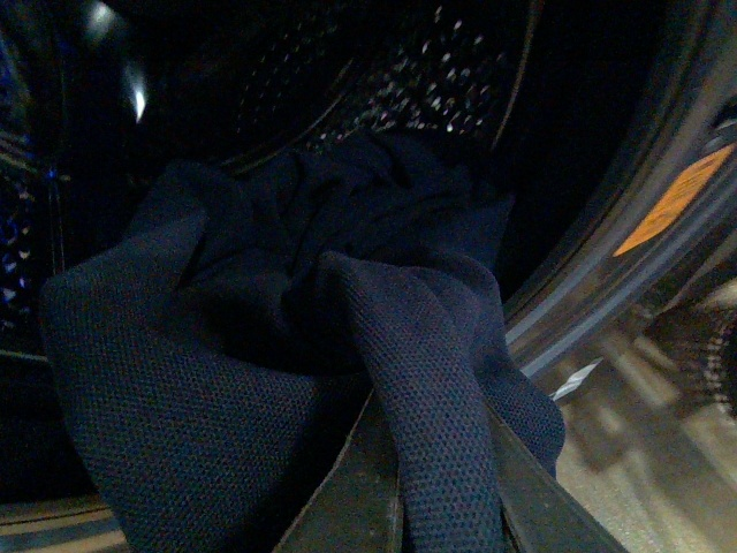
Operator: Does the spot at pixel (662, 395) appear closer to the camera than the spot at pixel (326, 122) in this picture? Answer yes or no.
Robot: No.
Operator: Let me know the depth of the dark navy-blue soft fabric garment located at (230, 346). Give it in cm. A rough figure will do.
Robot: About 11cm.
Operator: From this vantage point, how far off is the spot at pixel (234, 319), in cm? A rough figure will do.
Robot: About 11cm.
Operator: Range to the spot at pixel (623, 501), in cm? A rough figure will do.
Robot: About 56cm.
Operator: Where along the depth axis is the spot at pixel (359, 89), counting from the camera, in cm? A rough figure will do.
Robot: About 51cm.
